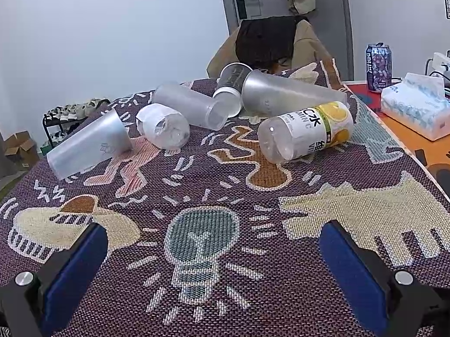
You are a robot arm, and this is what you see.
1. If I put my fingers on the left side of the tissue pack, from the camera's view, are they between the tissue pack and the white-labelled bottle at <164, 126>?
yes
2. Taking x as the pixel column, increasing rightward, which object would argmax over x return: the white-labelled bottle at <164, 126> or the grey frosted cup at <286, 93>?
the grey frosted cup
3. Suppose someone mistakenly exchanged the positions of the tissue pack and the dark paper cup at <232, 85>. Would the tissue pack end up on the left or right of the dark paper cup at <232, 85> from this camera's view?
left
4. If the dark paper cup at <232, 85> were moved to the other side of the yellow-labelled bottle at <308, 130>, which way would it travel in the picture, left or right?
right
